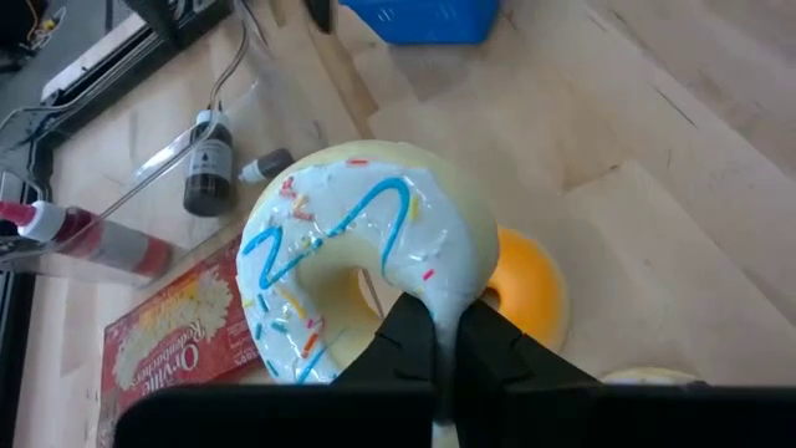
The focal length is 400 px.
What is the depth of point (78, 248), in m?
0.291
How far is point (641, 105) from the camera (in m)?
0.239
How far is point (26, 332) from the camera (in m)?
0.397
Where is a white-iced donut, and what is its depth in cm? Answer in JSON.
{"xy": [371, 207], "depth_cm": 8.9}
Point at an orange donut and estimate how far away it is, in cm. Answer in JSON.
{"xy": [526, 281], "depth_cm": 19.9}
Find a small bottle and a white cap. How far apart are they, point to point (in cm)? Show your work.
Small bottle: pixel (115, 247), depth ~ 30.6 cm
White cap: pixel (42, 228), depth ~ 27.7 cm
Gap in the image plane ~ 3.3 cm
Depth gap = 30.6 - 27.7 = 2.9 cm
Straight-line distance = sqrt(gap in the image plane**2 + depth gap**2) = sqrt(3.3**2 + 2.9**2) = 4.4 cm
